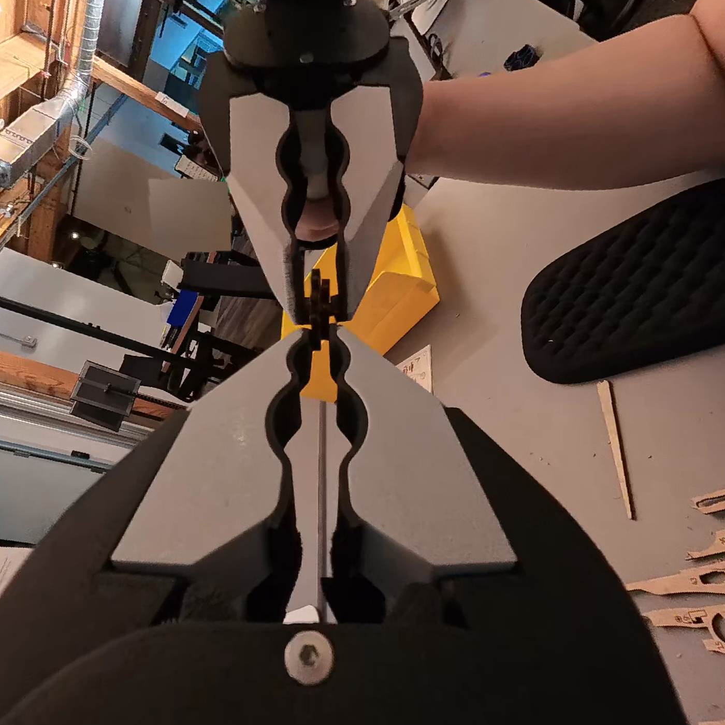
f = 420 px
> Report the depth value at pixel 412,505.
7.4 cm
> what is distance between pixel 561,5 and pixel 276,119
204.7 cm
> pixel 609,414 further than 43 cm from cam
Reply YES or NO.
NO
